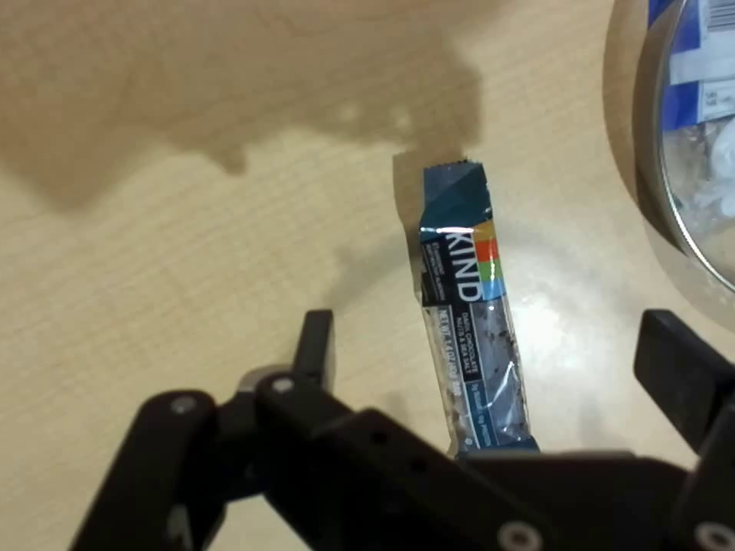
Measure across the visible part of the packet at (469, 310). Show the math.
Actual size ≈ 4.0 cm
Edge pixels: (424, 319), (507, 303)
Apparent size = √((507 - 424)² + (319 - 303)²) = 85 px
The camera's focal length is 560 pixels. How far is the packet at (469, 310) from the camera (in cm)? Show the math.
Depth = focal length × actual size / apparent size = 560 × 4.0 / 85 = 26.4 cm
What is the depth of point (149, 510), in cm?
8.2
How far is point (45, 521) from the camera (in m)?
0.303
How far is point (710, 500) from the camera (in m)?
0.075
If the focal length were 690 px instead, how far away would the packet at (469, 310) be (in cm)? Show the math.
Depth = focal length × actual size / apparent size = 690 × 4.0 / 85 = 32.5 cm
